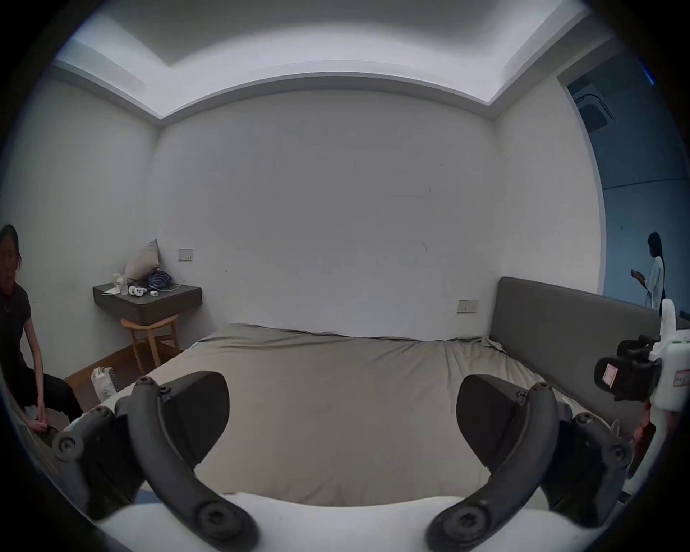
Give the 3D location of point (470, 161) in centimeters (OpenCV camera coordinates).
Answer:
(93.0, -86.0, 118.1)

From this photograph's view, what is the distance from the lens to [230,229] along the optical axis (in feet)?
4.308

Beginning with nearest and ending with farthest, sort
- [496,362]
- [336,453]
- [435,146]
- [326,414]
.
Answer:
[336,453]
[326,414]
[496,362]
[435,146]

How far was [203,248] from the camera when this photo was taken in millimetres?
1336

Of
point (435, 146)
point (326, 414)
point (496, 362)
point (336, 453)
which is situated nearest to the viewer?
point (336, 453)

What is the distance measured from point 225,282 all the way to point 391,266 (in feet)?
3.961

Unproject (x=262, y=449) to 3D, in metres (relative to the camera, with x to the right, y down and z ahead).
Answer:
(-0.244, 0.505, 0.425)

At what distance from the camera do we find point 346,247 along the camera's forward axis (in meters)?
1.299

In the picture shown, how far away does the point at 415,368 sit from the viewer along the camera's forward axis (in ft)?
3.168

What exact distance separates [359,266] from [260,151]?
3.679 feet

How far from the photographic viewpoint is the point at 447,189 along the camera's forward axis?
4.010ft

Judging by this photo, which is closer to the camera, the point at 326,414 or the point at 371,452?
the point at 371,452

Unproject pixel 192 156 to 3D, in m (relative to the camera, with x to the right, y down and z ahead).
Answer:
(-1.334, -1.045, 1.243)

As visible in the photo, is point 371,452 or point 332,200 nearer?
point 371,452

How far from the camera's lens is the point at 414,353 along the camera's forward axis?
114.4 cm

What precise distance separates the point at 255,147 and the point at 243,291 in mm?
1085

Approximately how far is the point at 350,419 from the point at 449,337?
1057 mm

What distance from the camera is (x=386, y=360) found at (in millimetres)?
1059

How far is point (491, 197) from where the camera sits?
1.203 m

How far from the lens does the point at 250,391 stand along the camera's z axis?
0.684 m

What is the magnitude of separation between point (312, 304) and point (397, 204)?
87.1cm

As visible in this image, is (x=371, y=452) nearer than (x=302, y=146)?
Yes

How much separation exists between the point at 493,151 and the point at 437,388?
68.41 inches
